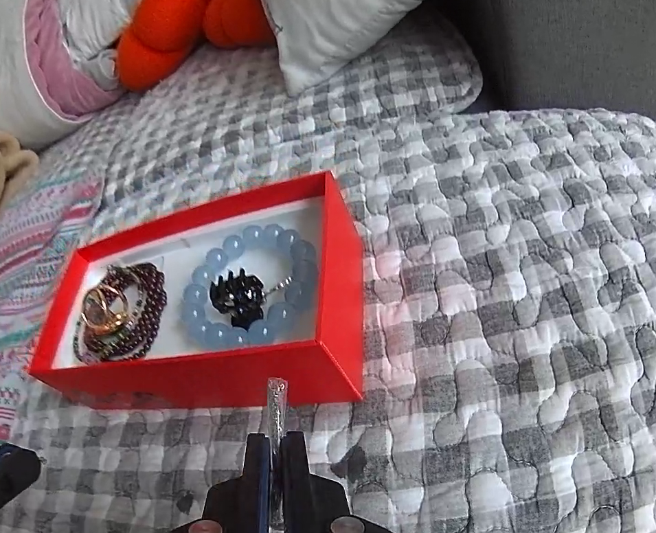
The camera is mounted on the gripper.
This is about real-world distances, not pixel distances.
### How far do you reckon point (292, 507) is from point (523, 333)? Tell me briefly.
About 14.1 cm, straight-line.

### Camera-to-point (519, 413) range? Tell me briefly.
Roughly 15.7 cm from the viewpoint.

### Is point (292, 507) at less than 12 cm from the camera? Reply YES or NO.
YES.

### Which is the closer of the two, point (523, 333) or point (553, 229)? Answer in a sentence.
Point (523, 333) is closer.

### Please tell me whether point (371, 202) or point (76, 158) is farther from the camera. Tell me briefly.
Probably point (76, 158).

